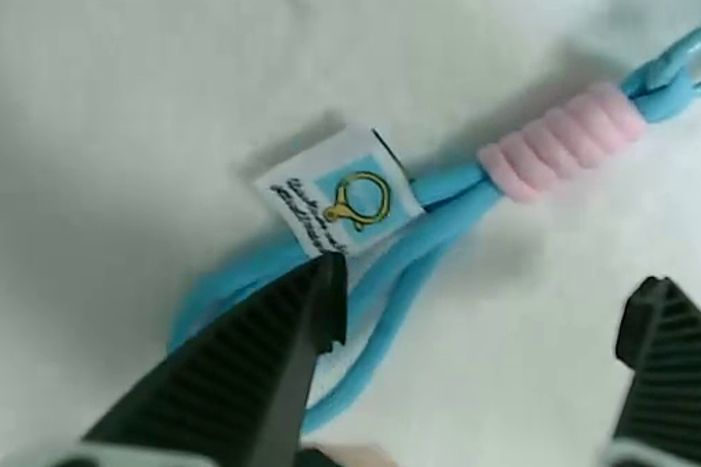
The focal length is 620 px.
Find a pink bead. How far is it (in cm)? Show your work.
Position in the image: (561, 141)
Edges: (495, 183), (632, 103)
Apparent size = √((632 - 495)² + (183 - 103)²) = 159 px
True size ≈ 3.4 cm
Depth = focal length · true size / apparent size = 620 · 3.4 / 159 = 13.3 cm
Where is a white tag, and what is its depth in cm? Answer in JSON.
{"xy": [340, 194], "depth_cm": 15.4}
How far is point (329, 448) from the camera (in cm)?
17.7
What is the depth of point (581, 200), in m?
0.147
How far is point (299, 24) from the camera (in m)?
0.141
